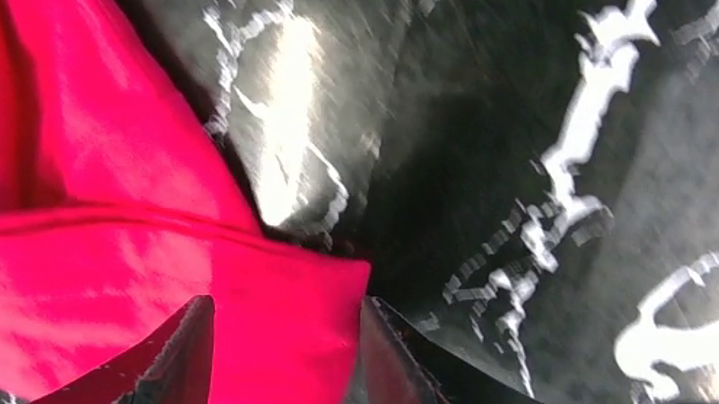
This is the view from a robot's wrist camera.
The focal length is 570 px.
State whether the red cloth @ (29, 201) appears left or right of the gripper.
To center on the red cloth @ (29, 201), the arm must translate left.
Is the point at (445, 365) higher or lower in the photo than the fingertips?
The point at (445, 365) is lower in the photo.
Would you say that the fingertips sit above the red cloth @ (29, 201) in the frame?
No.
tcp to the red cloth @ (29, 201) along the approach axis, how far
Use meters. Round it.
Depth-wise, along the approach, the red cloth @ (29, 201) lies in front of the fingers by 0.03 meters.
